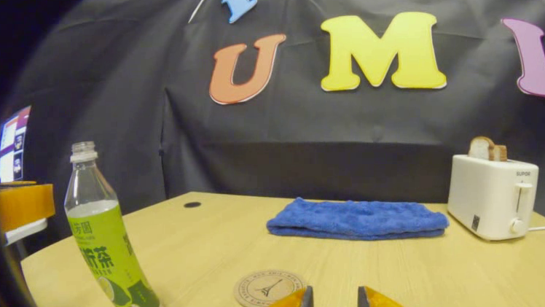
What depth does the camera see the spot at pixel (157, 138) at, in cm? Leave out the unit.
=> 115.9
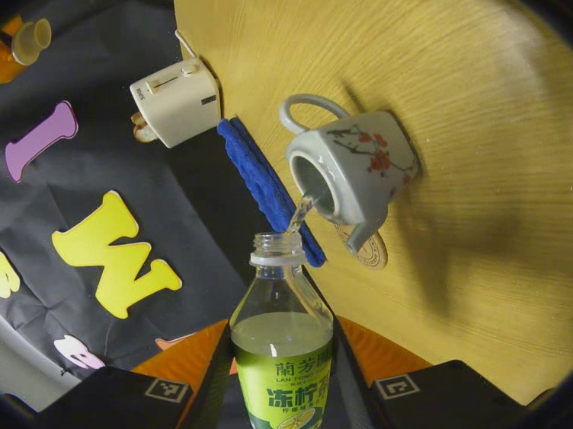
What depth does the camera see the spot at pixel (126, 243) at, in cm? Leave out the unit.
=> 52.2
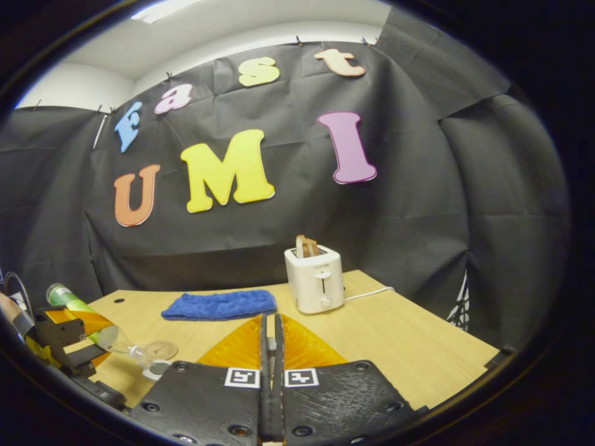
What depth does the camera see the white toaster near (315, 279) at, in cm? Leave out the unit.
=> 48.3
